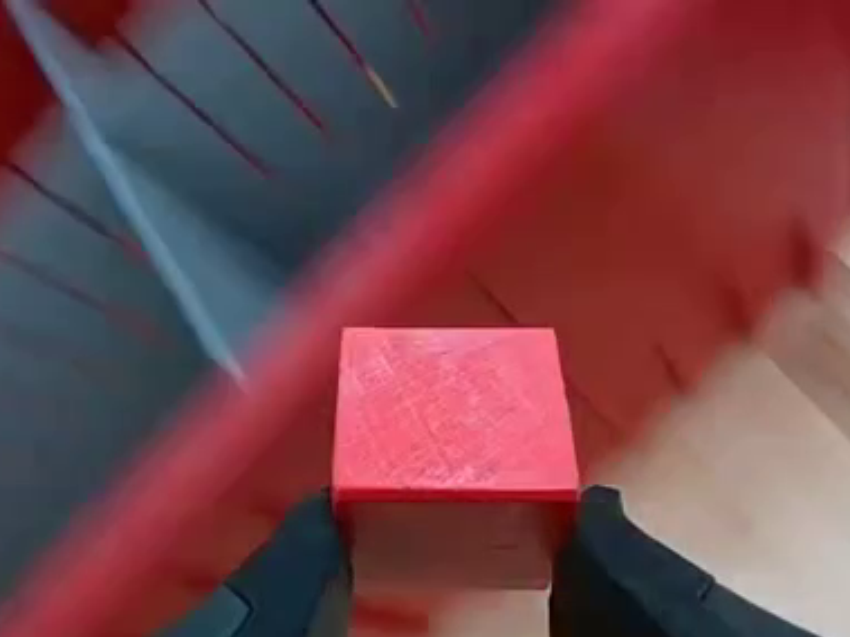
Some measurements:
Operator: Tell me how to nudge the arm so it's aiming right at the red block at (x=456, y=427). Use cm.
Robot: For a straight-on approach to the red block at (x=456, y=427), shift the end effector 0.2 cm to the left and 1.9 cm up.
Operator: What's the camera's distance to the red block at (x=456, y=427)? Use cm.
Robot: The red block at (x=456, y=427) lies at roughly 9.6 cm from the camera.
